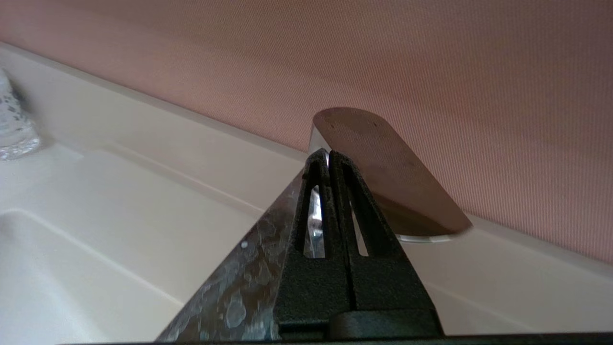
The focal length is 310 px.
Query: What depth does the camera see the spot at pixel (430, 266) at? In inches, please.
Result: 9.4
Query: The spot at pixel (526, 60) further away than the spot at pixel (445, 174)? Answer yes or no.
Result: no
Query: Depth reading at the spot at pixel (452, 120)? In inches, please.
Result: 7.6
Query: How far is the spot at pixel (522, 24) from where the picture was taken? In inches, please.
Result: 6.0
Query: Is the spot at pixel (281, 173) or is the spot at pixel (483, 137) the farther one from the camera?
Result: spot at pixel (281, 173)
